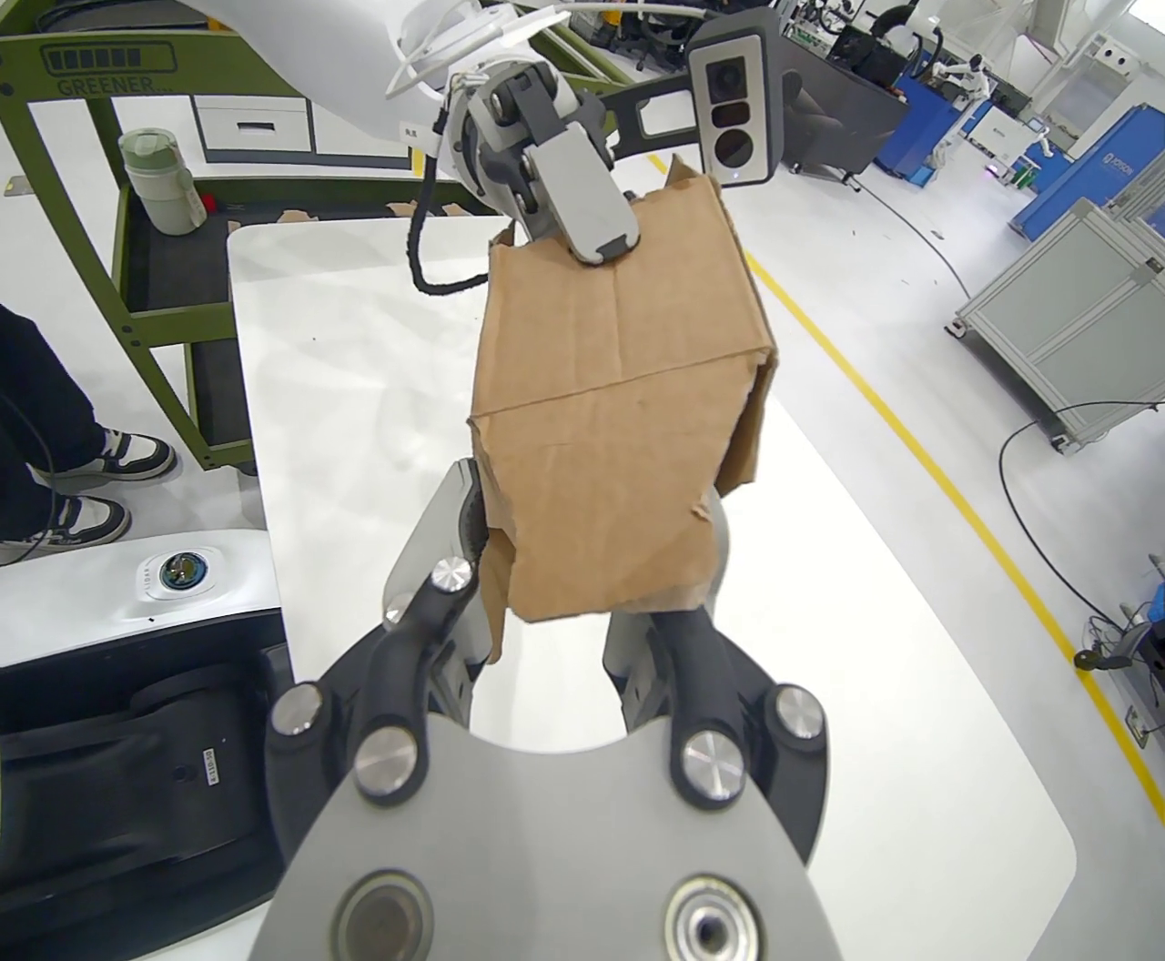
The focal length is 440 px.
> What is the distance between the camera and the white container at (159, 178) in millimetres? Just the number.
588
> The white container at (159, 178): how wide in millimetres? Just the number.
79
